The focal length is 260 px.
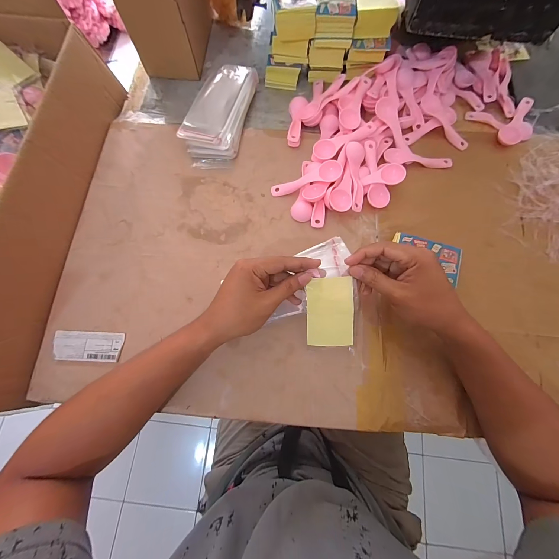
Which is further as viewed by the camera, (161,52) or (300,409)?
(161,52)

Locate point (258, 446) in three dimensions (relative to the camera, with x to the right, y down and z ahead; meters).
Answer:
(-0.038, 0.305, 0.478)

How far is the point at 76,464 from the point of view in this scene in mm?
273

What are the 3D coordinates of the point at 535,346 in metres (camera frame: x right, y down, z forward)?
(0.363, 0.095, 0.370)

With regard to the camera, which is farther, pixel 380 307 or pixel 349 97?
pixel 349 97

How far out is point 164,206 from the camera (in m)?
0.419

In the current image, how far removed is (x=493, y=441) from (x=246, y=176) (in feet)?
1.655

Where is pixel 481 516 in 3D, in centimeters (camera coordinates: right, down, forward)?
(72.6, 85.1, 93.9)

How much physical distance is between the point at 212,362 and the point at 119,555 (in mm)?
1299

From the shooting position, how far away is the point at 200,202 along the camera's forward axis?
423mm

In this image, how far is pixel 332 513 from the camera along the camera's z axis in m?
0.353

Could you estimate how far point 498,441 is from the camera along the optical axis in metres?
0.321

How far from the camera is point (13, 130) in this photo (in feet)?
1.332

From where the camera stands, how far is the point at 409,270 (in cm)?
29.9

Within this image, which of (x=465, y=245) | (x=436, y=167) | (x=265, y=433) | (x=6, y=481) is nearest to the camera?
(x=6, y=481)

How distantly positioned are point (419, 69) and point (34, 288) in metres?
0.705

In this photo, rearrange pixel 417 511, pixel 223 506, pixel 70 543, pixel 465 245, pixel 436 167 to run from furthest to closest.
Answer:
pixel 417 511, pixel 436 167, pixel 465 245, pixel 223 506, pixel 70 543

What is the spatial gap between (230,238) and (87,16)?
2.466 meters

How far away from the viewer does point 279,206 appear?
1.376 ft

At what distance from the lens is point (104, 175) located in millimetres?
438

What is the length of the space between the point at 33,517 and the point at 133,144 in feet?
1.667

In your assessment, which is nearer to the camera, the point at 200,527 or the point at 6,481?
the point at 6,481

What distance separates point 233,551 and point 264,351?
0.211 metres
